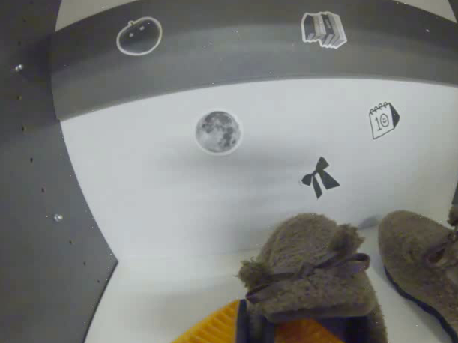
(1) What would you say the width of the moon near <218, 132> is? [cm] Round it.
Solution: 4 cm
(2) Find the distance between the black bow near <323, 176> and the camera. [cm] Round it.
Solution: 25 cm
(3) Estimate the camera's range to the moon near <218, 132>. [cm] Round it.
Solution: 22 cm
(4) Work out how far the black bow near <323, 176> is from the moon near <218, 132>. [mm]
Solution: 122 mm
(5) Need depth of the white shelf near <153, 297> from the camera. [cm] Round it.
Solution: 21 cm
